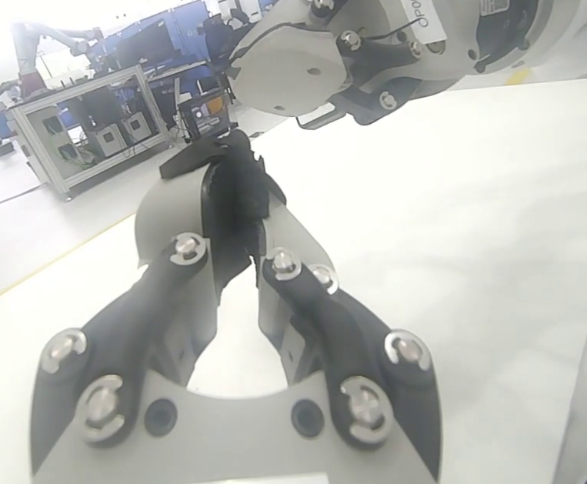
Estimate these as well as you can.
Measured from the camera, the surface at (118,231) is 56.6 centimeters away.
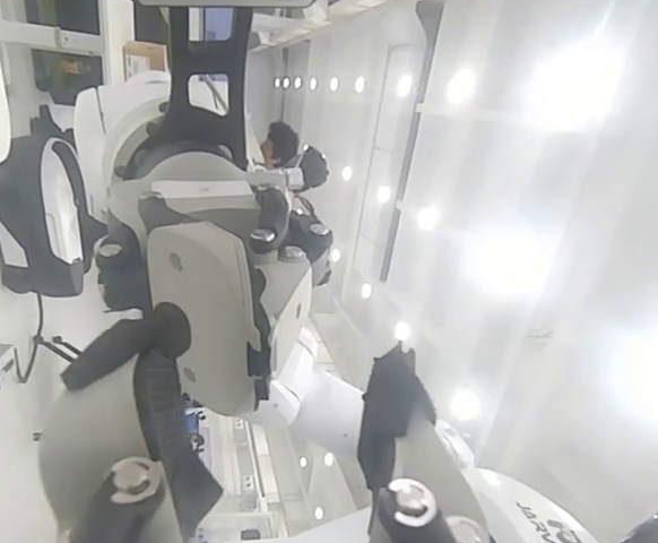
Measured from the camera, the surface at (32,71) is 297.1 centimeters away.
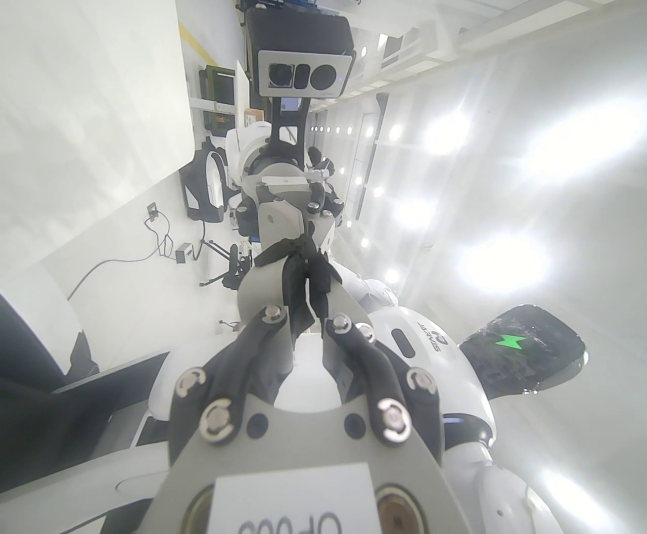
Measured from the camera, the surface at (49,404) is 49.4 centimeters away.
